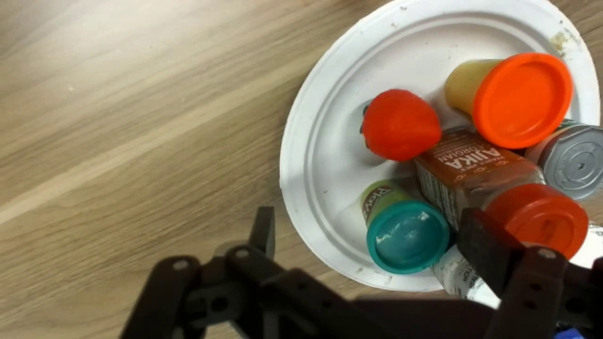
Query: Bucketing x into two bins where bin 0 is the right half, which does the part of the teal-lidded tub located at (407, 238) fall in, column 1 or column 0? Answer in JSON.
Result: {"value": "column 0"}
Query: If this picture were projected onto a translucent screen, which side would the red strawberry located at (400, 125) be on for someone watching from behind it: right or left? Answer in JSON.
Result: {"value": "left"}
